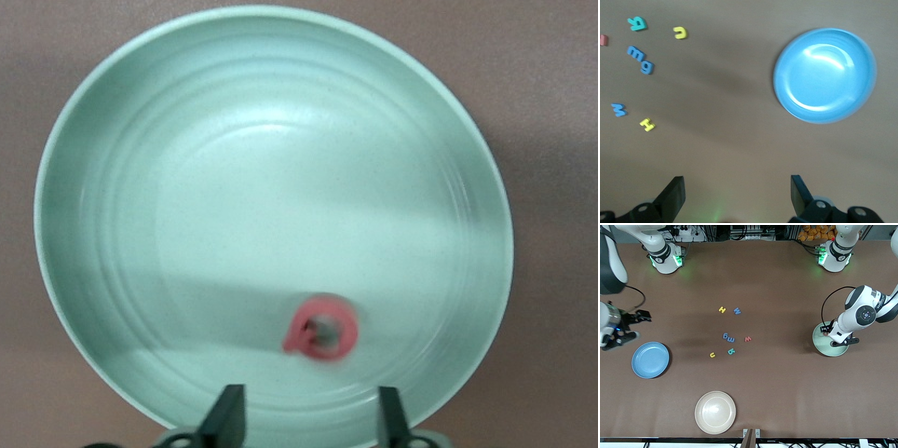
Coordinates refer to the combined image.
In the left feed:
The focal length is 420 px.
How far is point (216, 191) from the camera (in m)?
0.187
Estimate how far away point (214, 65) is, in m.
0.163
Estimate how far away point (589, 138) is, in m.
0.176
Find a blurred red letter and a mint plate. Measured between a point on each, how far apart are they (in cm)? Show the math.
Blurred red letter: pixel (324, 329), depth ~ 20.7 cm
Mint plate: pixel (118, 162), depth ~ 18.1 cm
Offset across the image ~ 11.7 cm
Depth offset = 20.7 - 18.1 = 2.6 cm
Straight-line distance = sqrt(offset across the image**2 + depth offset**2) = sqrt(11.7**2 + 2.6**2) = 12.0 cm
